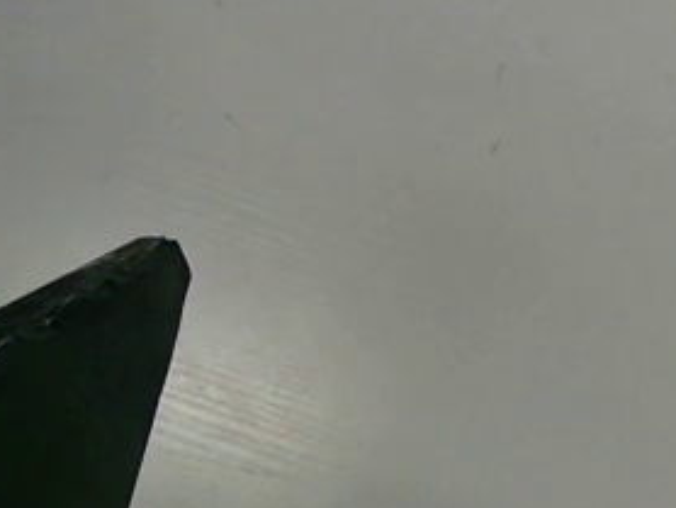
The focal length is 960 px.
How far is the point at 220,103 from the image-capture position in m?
0.419

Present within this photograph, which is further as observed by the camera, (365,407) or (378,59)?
(378,59)

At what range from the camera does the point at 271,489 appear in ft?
1.256

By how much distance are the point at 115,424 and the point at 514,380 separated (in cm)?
29.0

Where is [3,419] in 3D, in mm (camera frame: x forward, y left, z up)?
(104, 33, -16)

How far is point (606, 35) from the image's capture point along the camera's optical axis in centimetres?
44.7

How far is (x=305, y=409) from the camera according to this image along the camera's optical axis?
391 millimetres

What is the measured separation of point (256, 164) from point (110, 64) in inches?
2.98

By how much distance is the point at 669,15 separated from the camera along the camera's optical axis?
1.489ft

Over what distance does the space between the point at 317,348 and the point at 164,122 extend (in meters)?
0.116

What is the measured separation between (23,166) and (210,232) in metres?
0.079

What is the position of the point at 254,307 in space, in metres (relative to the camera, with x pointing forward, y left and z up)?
(0.399, 0.033, -0.021)

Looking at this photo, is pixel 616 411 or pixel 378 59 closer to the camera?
pixel 616 411

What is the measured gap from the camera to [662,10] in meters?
0.454

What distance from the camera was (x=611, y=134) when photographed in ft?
1.423

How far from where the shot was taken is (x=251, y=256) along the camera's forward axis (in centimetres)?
40.4

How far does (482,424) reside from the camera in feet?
1.299

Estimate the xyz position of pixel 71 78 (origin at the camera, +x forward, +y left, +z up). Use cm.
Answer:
(41.5, 11.1, 7.4)

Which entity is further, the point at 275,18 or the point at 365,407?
the point at 275,18

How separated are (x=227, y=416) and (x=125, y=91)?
14.3 centimetres

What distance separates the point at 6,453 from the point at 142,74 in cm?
33.3
